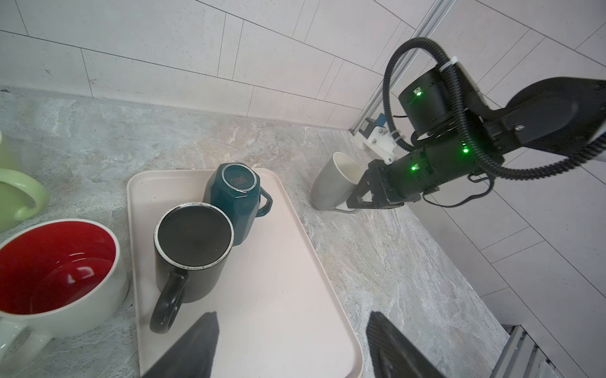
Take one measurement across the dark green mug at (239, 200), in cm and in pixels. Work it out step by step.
Actual size ≈ 8.2 cm
Opposite edges: (217, 168), (253, 221)
Size in the image = √((253 − 217)² + (221 − 168)²) = 64 px
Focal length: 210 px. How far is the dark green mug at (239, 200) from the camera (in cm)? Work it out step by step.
Distance = focal length × actual size ÷ size in the image = 210 × 8.2 ÷ 64 = 26.9 cm
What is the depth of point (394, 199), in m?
0.329
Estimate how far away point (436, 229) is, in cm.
66.7
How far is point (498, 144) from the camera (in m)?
0.232
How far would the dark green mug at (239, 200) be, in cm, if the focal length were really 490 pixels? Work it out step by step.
Distance = focal length × actual size ÷ size in the image = 490 × 8.2 ÷ 64 = 62.8 cm
